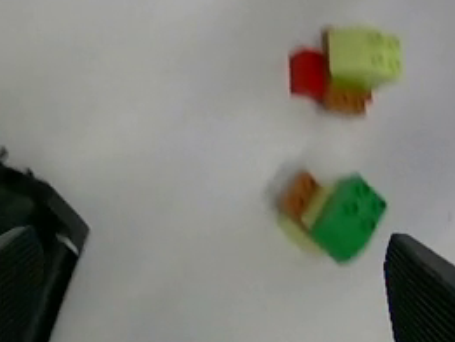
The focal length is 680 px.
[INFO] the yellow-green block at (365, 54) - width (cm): 5.0
